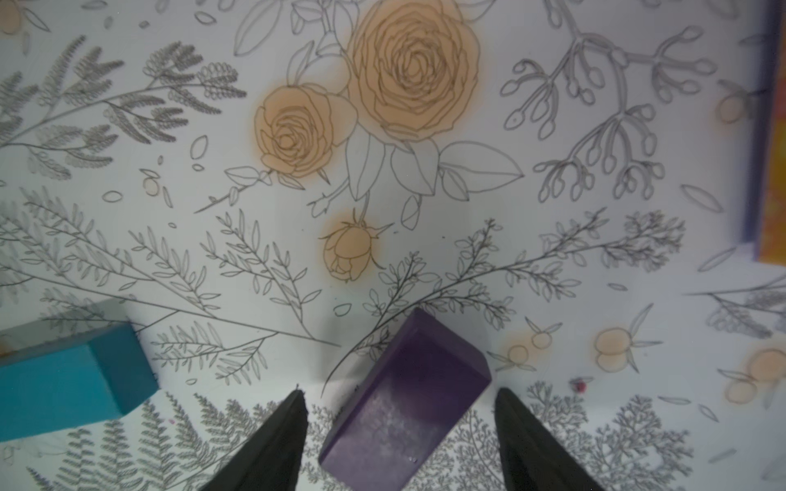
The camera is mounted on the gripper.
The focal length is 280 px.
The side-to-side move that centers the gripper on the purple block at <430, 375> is 0.9cm right.
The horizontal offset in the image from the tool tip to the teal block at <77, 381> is 11.7cm left.
